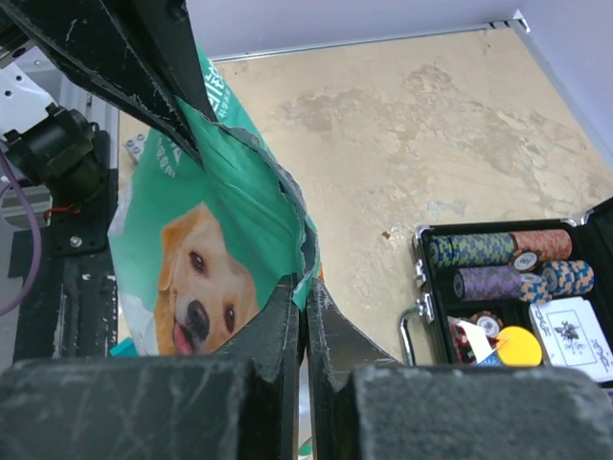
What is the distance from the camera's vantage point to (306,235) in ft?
0.441

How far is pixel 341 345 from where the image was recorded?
86mm

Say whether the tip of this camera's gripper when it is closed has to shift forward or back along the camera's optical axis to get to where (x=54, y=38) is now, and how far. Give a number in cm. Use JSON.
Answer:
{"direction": "back", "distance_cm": 3.2}

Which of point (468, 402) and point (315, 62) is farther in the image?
point (315, 62)

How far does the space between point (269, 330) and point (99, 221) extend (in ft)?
1.677

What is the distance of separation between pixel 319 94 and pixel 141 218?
480mm

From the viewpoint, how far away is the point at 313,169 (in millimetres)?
597

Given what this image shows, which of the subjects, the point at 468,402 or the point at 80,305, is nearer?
the point at 468,402

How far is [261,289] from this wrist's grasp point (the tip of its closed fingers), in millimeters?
30

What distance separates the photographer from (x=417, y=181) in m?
0.589

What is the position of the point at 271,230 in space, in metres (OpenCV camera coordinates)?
(-0.013, 0.000, 0.151)

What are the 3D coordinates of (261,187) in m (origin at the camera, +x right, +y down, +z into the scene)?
(-0.016, -0.015, 0.149)

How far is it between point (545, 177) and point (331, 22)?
1.467 feet

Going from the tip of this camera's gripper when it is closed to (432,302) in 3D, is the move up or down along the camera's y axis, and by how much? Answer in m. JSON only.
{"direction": "down", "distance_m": 0.053}

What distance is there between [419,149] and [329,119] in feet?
0.469

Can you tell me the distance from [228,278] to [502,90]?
2.150 ft

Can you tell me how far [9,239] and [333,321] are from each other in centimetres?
57.6

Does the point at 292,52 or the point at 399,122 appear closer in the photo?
the point at 399,122

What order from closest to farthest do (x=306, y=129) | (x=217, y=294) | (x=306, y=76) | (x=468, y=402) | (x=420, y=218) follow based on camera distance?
(x=468, y=402) < (x=217, y=294) < (x=420, y=218) < (x=306, y=129) < (x=306, y=76)

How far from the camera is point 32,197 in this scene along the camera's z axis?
0.520 meters

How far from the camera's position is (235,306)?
0.190 m

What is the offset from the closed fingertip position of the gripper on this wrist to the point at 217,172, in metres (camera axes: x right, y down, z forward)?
(-0.031, -0.049, 0.006)

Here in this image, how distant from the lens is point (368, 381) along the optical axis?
1.30 inches

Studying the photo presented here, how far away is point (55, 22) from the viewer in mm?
114

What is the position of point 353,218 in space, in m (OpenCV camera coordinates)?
(0.063, -0.016, 0.557)

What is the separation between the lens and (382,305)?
1.637ft

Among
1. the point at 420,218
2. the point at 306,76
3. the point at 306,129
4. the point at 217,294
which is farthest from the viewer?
the point at 306,76
